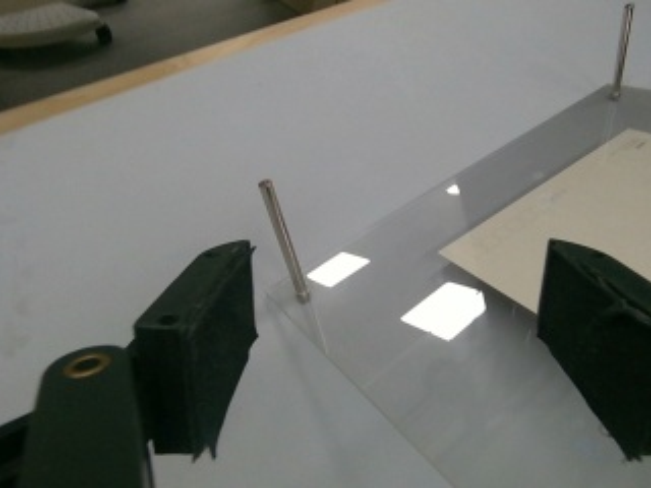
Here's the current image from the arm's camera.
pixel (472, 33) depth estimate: 414 mm.
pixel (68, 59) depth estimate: 1567 mm.
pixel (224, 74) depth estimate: 373 mm.
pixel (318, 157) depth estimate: 305 mm.
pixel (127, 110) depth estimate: 342 mm.
